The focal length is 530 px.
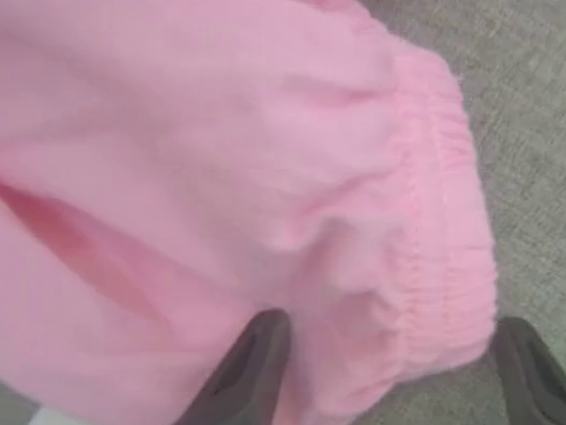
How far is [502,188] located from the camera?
100 millimetres

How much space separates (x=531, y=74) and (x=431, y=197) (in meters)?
0.039

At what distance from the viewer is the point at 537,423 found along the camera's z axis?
0.231 ft

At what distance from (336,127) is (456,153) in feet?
0.074

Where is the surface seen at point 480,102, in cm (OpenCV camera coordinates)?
(4.0, -2.3, 10.6)

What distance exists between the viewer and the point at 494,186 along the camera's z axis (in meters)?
0.101

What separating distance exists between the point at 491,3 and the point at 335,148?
0.054 m

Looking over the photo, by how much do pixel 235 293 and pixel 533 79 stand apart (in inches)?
2.91

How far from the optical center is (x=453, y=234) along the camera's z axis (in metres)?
0.089

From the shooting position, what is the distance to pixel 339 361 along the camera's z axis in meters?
0.092

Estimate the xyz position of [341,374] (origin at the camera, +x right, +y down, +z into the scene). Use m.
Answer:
(0.010, 0.029, 0.091)

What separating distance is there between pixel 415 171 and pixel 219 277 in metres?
0.042

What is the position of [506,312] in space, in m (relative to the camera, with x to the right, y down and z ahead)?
(0.042, 0.019, 0.094)

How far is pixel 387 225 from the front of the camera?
3.47 inches

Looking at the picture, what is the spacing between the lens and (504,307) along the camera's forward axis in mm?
94

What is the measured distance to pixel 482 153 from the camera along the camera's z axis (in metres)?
0.103

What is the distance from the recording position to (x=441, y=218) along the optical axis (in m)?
0.090
